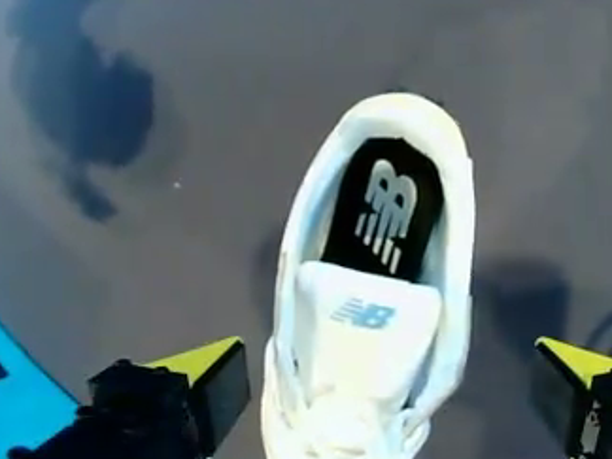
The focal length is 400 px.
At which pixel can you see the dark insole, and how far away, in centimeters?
(386, 204), 21.6 centimeters

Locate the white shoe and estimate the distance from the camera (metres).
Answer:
[367,318], 0.169 metres

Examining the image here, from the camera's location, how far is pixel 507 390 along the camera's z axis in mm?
244

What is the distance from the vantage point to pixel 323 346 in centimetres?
17.5

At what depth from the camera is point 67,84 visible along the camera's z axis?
0.327m

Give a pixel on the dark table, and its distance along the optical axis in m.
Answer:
[169, 16], 0.301 m

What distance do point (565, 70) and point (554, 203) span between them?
0.103 meters

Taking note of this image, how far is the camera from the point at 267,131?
11.03 inches

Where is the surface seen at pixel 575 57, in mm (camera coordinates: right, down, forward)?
(198, -130, 230)

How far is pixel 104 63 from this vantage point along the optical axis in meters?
0.316

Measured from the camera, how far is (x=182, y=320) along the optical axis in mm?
296

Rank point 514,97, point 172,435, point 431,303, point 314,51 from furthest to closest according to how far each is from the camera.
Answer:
point 314,51
point 514,97
point 431,303
point 172,435

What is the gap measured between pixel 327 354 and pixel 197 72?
235 millimetres

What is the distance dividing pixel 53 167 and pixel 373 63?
307 millimetres

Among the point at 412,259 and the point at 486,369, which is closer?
the point at 412,259

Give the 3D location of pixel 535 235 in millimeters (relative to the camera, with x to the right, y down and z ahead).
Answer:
(155, 6, 240)

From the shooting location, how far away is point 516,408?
24.3 centimetres

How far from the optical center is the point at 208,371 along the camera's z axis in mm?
89

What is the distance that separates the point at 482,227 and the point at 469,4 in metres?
0.170

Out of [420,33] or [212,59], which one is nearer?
[420,33]
